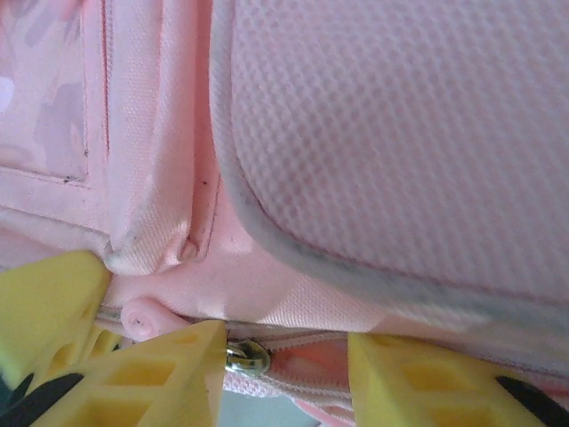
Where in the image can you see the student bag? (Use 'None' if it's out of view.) (382, 133)
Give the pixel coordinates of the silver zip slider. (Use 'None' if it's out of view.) (246, 358)
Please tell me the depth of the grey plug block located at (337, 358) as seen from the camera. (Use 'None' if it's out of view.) None
